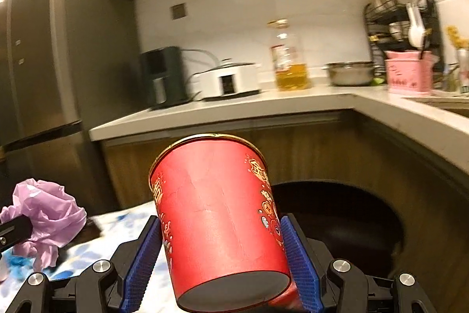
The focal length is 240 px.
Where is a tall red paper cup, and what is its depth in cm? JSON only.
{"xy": [218, 221], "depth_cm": 9.9}
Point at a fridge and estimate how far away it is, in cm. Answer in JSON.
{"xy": [67, 48], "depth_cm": 73.2}
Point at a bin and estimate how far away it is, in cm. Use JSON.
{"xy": [342, 209], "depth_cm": 31.2}
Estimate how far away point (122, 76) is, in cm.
112.0
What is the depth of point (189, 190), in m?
0.113
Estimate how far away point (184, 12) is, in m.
1.181
